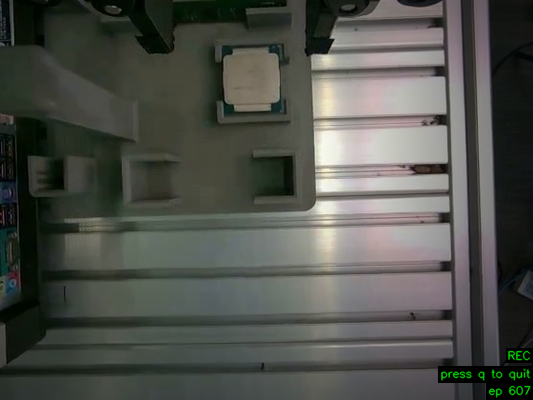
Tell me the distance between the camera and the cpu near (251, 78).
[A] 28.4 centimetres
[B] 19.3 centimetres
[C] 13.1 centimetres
A
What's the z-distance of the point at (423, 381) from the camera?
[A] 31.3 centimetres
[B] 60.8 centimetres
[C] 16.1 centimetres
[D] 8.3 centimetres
A
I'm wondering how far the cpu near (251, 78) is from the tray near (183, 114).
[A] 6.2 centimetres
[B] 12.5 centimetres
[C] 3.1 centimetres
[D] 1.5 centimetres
A
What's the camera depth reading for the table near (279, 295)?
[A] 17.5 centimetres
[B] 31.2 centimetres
B
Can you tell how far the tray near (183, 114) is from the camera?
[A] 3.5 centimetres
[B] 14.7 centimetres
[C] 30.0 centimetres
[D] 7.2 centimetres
C
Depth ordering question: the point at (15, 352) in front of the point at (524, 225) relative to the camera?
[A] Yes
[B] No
A
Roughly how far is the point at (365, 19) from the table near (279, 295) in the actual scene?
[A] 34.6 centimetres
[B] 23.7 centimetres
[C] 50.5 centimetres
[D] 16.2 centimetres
B
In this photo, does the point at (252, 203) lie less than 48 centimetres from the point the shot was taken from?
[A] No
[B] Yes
B
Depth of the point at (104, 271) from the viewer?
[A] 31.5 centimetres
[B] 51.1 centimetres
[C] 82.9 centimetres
A
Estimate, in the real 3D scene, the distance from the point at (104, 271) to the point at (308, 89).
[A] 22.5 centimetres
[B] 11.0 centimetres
A
